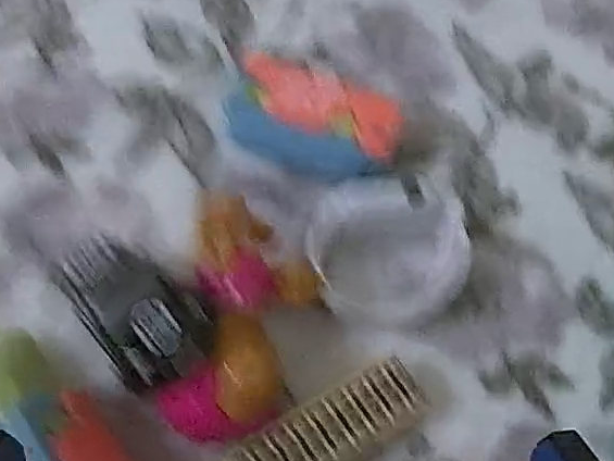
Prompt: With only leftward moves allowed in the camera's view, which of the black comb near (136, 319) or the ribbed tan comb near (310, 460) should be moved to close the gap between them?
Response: the ribbed tan comb

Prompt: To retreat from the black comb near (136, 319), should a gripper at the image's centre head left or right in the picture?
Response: right

